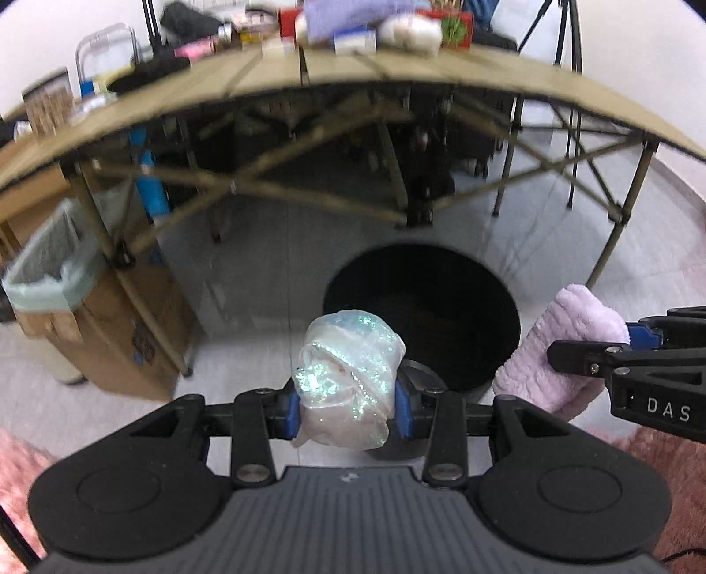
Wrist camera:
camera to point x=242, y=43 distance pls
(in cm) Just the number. 59.0
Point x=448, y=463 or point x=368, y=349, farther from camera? point x=368, y=349
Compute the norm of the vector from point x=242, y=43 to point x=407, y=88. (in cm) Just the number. 67.2
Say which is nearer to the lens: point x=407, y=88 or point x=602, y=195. point x=407, y=88
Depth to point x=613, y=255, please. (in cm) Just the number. 81.4
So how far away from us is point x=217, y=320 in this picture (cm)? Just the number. 69.6
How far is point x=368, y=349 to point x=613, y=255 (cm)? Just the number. 109.8
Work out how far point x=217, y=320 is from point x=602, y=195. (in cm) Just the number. 150.2
